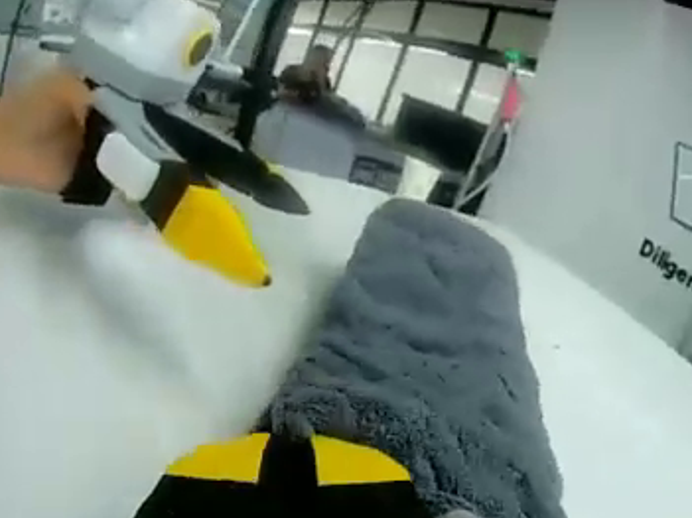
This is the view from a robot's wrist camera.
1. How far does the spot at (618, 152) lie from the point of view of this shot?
2.13 m.
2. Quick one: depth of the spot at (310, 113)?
2.43 m.
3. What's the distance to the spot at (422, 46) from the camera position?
3.96 m.
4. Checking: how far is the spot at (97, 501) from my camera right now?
0.11 m.
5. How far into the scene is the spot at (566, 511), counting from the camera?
0.18 m.
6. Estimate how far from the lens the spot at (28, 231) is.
0.22 m.
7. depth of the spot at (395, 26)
4.24 m.
